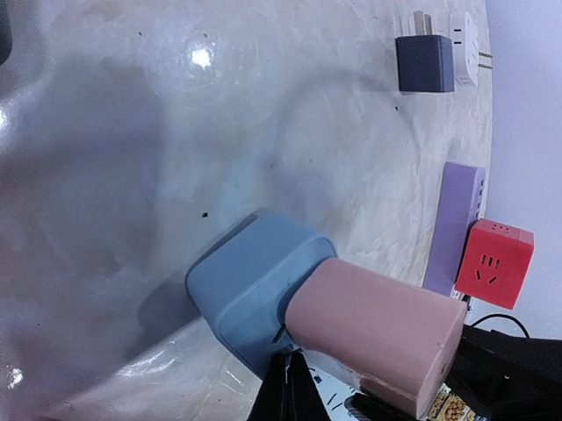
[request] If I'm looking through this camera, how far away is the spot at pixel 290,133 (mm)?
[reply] 114mm.
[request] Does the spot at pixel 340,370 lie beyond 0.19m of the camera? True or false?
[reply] False.
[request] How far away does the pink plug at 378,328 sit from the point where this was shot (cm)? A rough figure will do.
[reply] 7cm.
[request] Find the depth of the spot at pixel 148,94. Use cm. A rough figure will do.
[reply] 8cm.
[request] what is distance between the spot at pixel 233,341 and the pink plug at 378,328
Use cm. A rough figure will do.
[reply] 4cm.
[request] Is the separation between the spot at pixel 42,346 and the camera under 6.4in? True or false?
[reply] True.
